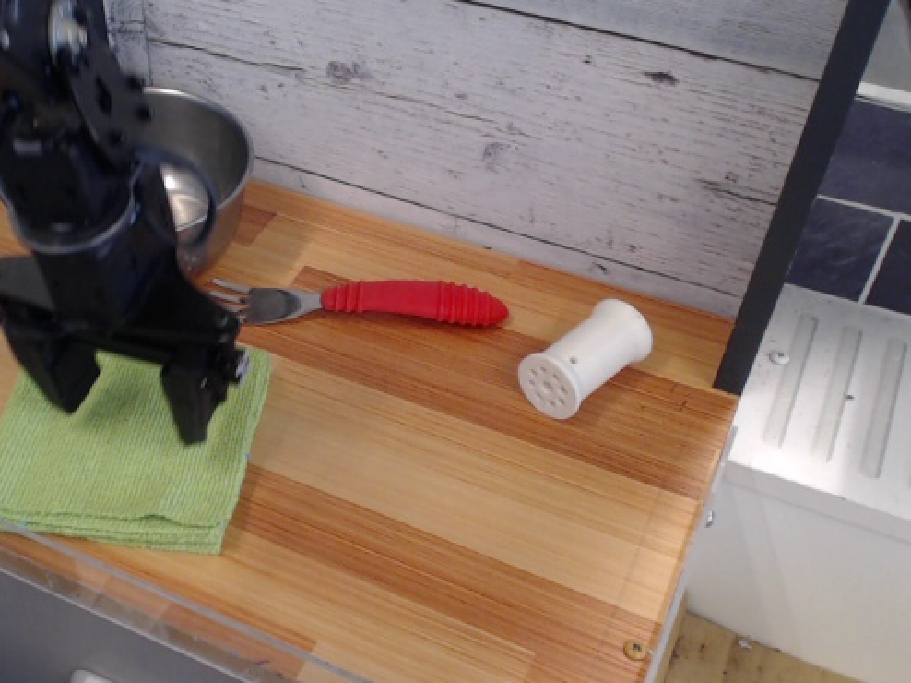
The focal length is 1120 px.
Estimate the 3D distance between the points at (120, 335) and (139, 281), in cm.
2.7
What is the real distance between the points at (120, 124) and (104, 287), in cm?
5.7
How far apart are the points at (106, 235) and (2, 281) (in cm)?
7.1
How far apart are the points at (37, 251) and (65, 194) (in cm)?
2.3
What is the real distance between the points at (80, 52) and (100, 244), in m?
0.065
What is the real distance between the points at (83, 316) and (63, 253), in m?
0.042
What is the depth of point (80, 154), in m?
0.333
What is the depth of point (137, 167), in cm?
37.1
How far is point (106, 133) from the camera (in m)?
0.330
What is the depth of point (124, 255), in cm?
37.5
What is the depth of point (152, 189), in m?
0.384
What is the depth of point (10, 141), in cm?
32.9
